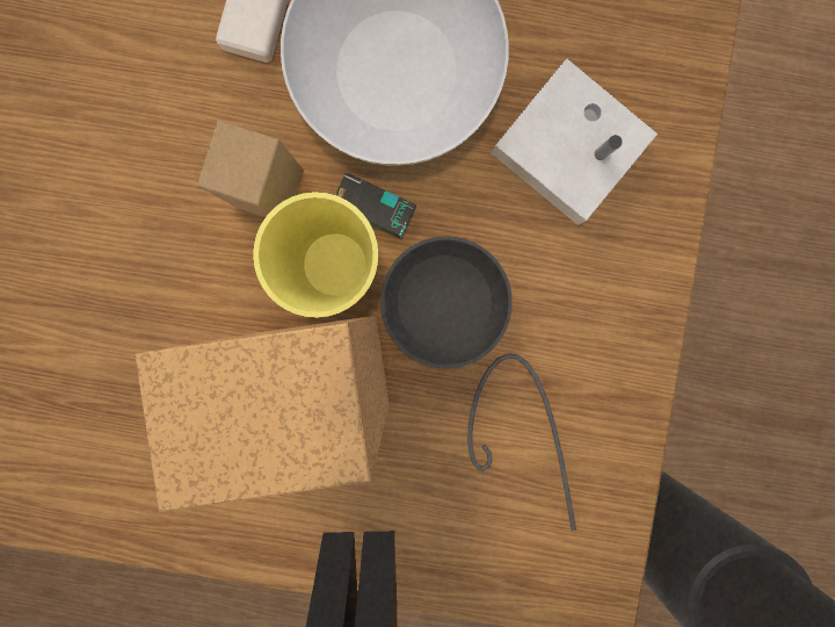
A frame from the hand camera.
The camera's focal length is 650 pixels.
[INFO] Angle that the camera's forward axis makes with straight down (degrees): 1
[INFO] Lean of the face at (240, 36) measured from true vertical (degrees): 90
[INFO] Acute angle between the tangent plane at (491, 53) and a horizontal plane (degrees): 53
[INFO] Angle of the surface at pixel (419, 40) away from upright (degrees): 90
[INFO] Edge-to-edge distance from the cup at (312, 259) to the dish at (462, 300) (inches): 0.4
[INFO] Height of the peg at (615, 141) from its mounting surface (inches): 1.3
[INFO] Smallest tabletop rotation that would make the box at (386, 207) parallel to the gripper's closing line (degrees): 26
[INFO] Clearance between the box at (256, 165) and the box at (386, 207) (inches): 1.1
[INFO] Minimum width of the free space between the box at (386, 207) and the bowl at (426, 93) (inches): 0.7
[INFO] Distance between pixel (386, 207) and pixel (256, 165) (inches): 4.0
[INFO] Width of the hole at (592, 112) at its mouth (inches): 0.5
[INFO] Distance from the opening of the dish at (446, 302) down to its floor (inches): 0.9
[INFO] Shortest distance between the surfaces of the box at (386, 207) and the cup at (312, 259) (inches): 0.4
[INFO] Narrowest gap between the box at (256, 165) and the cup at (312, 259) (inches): 0.4
